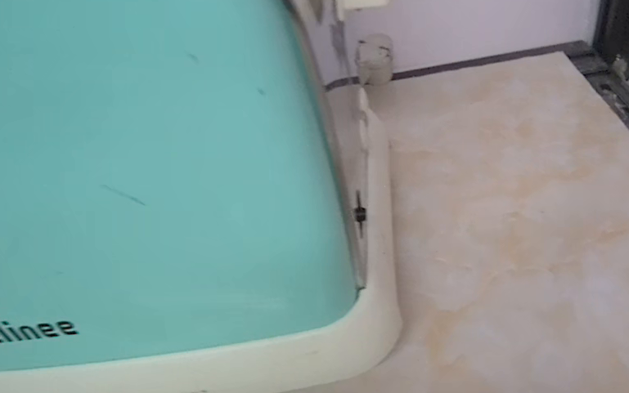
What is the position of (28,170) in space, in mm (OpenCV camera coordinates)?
(-78, -5, 180)

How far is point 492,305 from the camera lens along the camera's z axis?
276 millimetres

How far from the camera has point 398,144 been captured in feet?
1.31

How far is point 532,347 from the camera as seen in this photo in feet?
0.83

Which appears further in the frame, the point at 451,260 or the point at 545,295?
the point at 451,260

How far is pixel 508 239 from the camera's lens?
309mm

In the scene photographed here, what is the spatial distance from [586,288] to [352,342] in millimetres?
138

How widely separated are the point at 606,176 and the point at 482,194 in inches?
3.35

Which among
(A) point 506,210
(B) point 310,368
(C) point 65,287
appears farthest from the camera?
(A) point 506,210

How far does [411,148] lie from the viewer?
1.286ft

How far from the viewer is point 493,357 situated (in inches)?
9.96

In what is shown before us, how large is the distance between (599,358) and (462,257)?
0.09 m

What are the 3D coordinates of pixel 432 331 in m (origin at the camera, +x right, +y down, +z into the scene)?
(0.060, 0.064, 0.270)

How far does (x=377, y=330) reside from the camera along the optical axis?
240mm

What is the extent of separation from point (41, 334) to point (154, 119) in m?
0.10

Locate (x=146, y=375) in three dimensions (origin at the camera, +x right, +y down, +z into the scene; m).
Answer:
(-0.067, 0.069, 0.237)

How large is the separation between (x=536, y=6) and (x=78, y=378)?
413 mm

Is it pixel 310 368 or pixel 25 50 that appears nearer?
pixel 25 50

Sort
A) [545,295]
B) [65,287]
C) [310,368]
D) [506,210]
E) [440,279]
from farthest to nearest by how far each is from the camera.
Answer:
[506,210] → [440,279] → [545,295] → [310,368] → [65,287]

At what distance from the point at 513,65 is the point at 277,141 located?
35.0 centimetres

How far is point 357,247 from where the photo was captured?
0.22m

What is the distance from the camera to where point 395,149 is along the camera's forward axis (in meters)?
0.39

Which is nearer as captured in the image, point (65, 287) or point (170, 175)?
point (170, 175)
